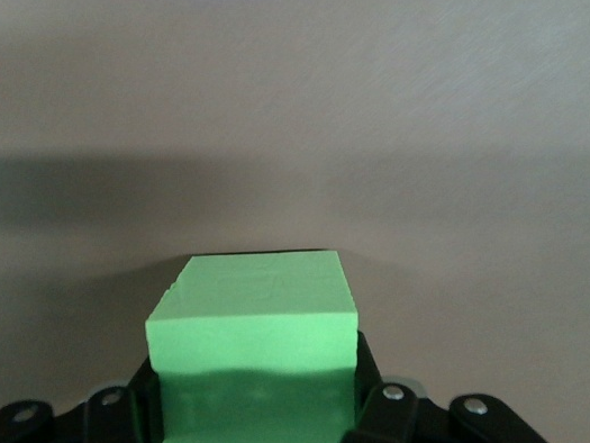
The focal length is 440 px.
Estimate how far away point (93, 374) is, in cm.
19.8
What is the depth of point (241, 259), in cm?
18.0
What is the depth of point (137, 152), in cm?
18.1
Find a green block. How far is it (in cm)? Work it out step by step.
Position in the image: (253, 333)
Opposite edges: (150, 354), (355, 354)
Size in pixels = 355 − 150 = 205 px
True size ≈ 6.0 cm
Depth = focal length × true size ÷ size in pixels = 440 × 6.0 ÷ 205 = 12.9 cm
